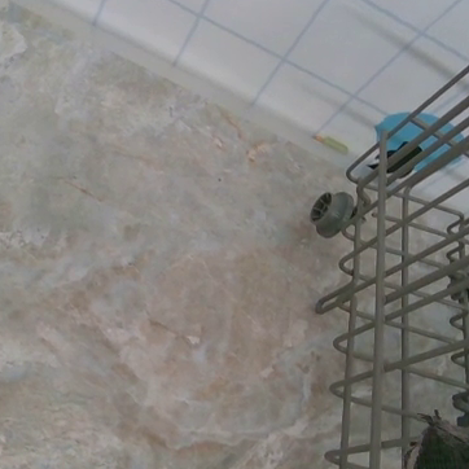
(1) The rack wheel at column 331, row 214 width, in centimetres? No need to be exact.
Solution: 3 centimetres or so.
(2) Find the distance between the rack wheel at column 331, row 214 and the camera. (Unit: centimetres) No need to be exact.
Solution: Around 37 centimetres.
